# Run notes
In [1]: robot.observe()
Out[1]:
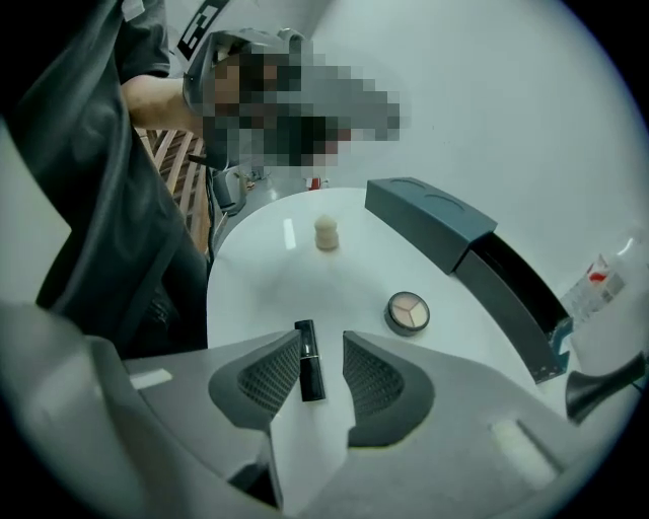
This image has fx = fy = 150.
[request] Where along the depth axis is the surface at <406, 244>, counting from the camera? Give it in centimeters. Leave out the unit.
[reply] 25.5
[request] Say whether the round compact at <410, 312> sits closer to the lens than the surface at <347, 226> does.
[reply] Yep.
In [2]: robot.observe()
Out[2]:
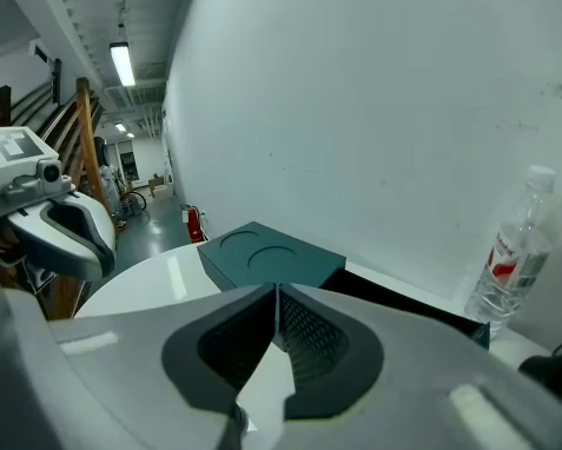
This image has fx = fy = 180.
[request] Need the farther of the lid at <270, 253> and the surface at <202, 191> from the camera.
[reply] surface at <202, 191>
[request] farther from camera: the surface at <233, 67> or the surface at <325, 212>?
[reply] surface at <233, 67>
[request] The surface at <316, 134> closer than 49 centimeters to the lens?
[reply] Yep.
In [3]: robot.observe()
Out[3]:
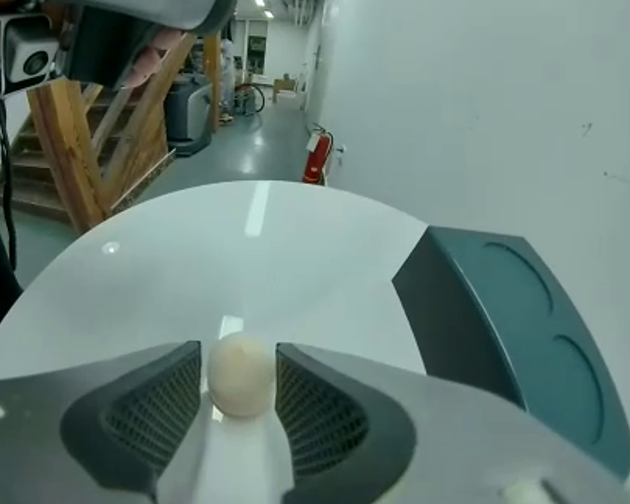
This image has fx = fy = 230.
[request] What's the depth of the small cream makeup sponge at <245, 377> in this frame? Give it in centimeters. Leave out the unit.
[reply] 11.2
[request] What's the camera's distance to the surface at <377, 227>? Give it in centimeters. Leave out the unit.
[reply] 30.4
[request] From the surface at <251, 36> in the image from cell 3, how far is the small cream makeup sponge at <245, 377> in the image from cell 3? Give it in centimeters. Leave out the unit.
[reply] 539.9
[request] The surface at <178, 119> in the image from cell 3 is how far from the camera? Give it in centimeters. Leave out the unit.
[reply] 174.3
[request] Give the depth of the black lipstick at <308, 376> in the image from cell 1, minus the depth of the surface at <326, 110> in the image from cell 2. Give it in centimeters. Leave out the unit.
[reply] -15.3
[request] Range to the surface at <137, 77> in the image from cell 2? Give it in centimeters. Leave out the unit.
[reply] 171.9
